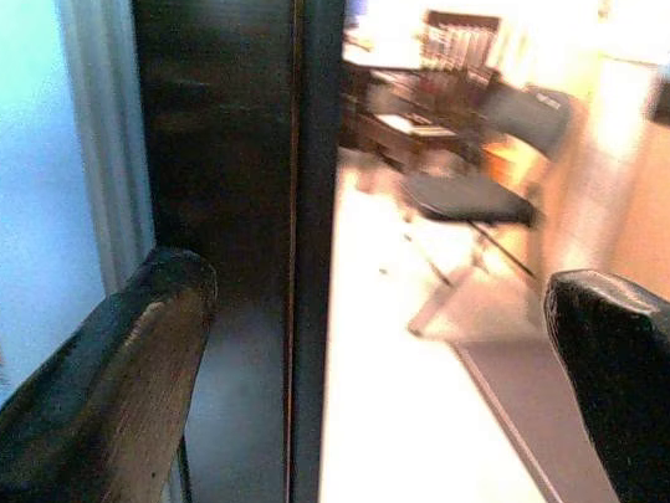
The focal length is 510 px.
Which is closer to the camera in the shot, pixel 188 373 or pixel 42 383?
pixel 42 383

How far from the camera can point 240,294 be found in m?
0.109

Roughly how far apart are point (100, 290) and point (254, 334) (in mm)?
34

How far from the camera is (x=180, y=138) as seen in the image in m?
0.091

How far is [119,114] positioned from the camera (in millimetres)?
87

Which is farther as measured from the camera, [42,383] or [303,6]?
[303,6]

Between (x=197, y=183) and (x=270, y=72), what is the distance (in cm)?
2.5

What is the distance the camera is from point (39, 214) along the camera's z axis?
0.098 metres

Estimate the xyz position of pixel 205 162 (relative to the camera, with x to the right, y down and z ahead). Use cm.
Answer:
(-2.4, -1.7, 9.4)

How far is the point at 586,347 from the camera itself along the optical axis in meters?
0.087

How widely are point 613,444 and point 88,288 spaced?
0.101 m

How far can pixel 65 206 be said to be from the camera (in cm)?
9.6

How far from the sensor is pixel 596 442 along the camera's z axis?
0.279 ft

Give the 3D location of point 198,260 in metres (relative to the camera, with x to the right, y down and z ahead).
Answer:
(-0.024, 0.001, 0.090)

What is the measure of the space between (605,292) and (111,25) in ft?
0.302

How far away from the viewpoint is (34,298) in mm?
109

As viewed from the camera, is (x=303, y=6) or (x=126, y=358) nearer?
(x=126, y=358)

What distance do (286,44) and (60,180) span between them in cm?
4.9

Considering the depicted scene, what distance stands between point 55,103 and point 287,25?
43 mm

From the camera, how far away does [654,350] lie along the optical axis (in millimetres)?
70

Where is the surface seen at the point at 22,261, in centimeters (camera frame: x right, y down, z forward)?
(-6.5, 0.2, 10.4)
